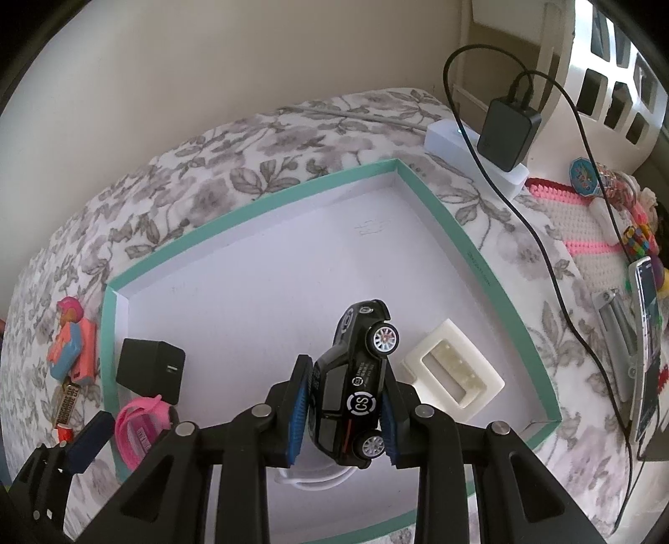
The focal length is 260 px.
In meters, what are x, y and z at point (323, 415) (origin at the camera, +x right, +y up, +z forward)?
(-0.006, -0.048, 0.094)

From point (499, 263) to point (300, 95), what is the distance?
0.407m

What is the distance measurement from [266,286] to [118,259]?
21.5 cm

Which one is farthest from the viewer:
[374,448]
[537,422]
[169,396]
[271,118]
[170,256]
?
[271,118]

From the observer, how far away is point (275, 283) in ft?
0.598

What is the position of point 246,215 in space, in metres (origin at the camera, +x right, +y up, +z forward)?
(-0.073, 0.063, 0.188)

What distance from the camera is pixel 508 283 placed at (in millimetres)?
168

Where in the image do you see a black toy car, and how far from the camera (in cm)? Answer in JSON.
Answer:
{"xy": [353, 385], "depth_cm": 9.1}

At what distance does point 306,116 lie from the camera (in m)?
0.296

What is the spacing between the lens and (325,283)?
17.9cm

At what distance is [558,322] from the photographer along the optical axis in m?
0.149

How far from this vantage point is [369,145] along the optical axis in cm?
24.7

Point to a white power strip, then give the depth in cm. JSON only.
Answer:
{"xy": [464, 155], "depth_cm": 20.7}

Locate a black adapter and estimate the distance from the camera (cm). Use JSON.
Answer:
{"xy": [508, 134], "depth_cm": 15.3}

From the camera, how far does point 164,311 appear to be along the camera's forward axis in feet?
0.599

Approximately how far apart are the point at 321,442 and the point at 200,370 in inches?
4.42

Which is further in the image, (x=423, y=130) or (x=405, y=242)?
(x=423, y=130)

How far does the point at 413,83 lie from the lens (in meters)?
0.347

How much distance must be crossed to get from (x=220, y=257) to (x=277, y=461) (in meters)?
0.175

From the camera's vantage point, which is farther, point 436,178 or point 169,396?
point 436,178
